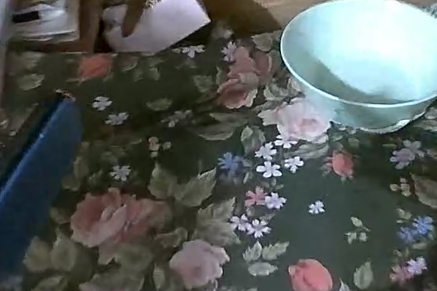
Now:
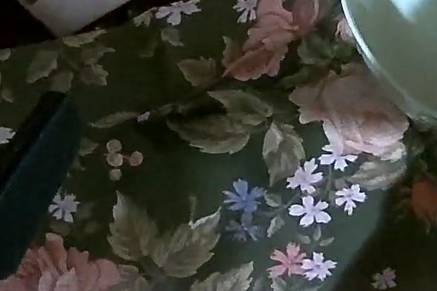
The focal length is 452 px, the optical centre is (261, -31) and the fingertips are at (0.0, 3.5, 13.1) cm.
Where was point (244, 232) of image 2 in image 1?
[230, 180]
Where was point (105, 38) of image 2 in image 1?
[160, 55]
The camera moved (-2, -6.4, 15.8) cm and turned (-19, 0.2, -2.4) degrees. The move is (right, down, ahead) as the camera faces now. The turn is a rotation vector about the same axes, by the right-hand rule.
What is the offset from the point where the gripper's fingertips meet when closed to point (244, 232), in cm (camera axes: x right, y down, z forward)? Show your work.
In image 1: (230, 180)
Lens distortion: large, but it has little effect on this depth
Without the rotation = (230, 180) rotated by (19, -0.2, 2.4) degrees = (226, 15)
Parallax in y = 15 − 232 = -217 px
Pixels from centre = 15 − (-31) = 46 px
Depth = (focal length × move down − pixels from centre × move ahead) ÷ parallax = (452 × (-6.4) − 46 × 15.8) ÷ (-217) = (-2892.8 − 726.8) ÷ (-217) = -3619.6 ÷ (-217) = 16.7 cm
Right of the camera ≈ -0.7 cm
Down from the camera ≈ 11.1 cm
From the fingertips = (right, down, depth) − fingertips = (-0.7, 11.1, 16.7) − (0.0, 3.5, 13.1) = (-0.7, 7.6, 3.6) cm
Between the fingers? no
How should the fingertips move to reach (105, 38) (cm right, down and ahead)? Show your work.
In image 1: (160, 55)
Lens distortion: small
Without the rotation = (160, 55) rotated by (19, -0.2, 2.4) degrees = (159, -101)
Parallax in y = -101 − 38 = -139 px
Pixels from centre = -101 − (-31) = -70 px
Depth = (focal length × move down − pixels from centre × move ahead) ÷ parallax = (452 × (-6.4) − (-70) × 15.8) ÷ (-139) = (-2892.8 − (-1106)) ÷ (-139) = -1786.8 ÷ (-139) = 12.9 cm
Right of the camera ≈ -4.6 cm
Down from the camera ≈ 2.1 cm
From the fingertips = (right, down, depth) − fingertips = (-4.6, 2.1, 12.9) − (0.0, 3.5, 13.1) = (-4.6, -1.4, -0.2) cm
Between the fingers? maybe
